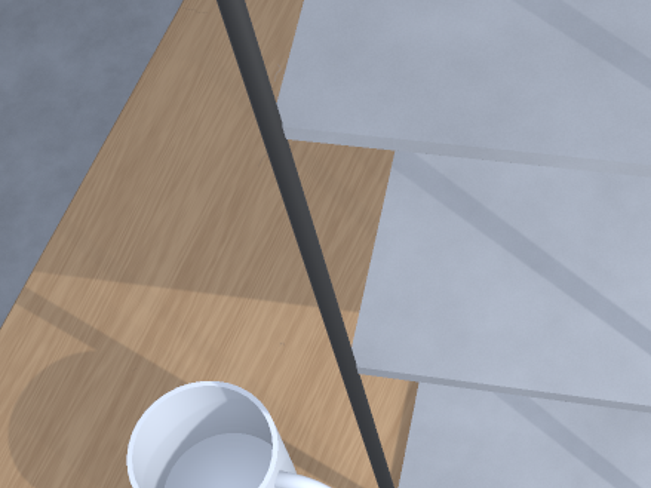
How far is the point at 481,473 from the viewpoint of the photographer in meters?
0.898

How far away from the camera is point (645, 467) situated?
88.5cm

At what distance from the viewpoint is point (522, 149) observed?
1.713 ft

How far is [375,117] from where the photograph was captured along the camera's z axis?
53.7cm
